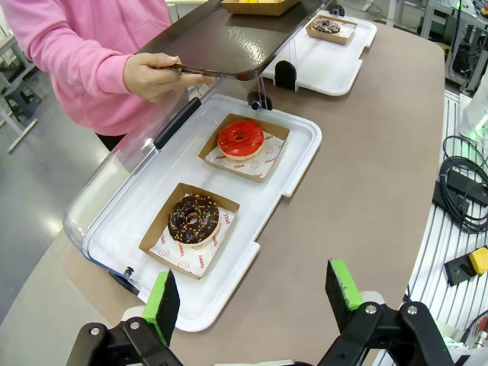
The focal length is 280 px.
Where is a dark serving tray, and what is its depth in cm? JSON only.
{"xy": [216, 42], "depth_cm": 43.1}
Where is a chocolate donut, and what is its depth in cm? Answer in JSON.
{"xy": [194, 223], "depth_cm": 45.6}
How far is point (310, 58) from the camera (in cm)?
70.1
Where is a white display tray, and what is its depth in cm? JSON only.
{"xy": [110, 243], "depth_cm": 48.8}
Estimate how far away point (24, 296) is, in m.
1.348
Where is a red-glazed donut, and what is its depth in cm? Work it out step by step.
Position in the image: (241, 139)
Edge pixels: (220, 150), (261, 129)
Apparent span = √((261 - 220)² + (150 - 129)²) = 46 px
Physical span ≈ 9.3 cm
Depth = focal length × physical span / apparent span = 280 × 9.3 / 46 = 56.6 cm
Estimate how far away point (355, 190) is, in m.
0.485
